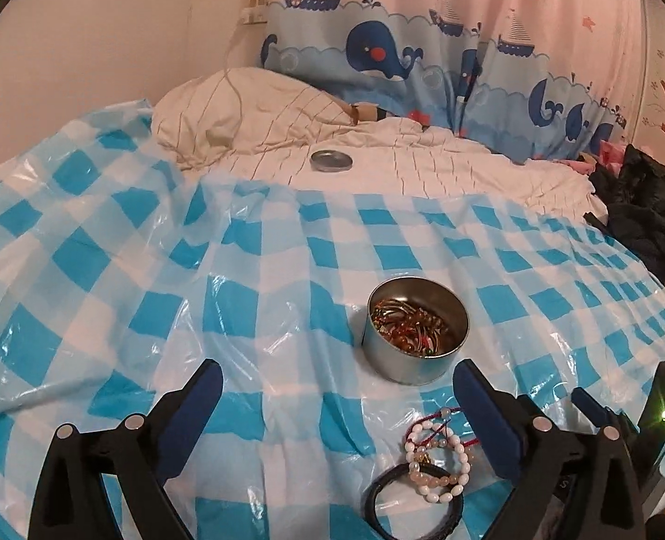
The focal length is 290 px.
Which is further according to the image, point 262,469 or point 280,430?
point 280,430

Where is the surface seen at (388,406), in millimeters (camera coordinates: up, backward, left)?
(-118, -227, -49)

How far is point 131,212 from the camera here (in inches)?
11.00

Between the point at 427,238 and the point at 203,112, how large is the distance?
58.0 centimetres

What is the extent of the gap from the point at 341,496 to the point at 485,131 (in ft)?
3.72

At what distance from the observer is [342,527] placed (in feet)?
0.40

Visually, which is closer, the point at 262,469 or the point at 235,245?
the point at 262,469

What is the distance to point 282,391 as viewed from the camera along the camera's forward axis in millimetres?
229

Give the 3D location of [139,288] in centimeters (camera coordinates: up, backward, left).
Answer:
(-1.8, -26.7, 21.4)

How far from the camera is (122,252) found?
25.9 centimetres

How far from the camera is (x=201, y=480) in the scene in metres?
0.15

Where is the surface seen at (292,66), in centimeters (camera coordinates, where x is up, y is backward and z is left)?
(72.7, -83.3, 14.3)

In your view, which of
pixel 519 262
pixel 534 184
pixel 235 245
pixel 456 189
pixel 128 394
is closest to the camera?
pixel 128 394

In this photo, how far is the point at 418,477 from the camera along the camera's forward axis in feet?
0.53

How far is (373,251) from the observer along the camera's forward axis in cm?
38.6

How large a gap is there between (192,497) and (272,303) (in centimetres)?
19.1

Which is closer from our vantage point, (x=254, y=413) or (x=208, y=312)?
(x=254, y=413)

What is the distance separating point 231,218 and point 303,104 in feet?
2.35

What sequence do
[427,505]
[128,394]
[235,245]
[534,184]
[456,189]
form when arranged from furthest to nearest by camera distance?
[534,184] > [456,189] > [235,245] > [128,394] > [427,505]

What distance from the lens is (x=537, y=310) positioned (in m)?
0.31

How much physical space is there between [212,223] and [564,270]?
1.801 ft

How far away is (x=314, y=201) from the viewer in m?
0.47

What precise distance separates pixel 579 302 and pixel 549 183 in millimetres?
619
